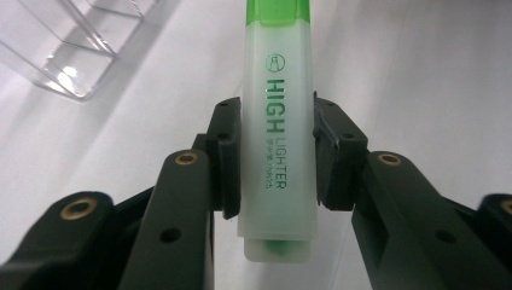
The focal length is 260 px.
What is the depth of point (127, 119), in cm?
18.2
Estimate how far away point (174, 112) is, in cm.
18.0
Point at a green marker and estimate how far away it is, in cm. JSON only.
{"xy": [278, 213], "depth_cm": 7.8}
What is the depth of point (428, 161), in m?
0.147
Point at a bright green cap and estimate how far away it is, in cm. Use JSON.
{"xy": [278, 12], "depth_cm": 8.7}
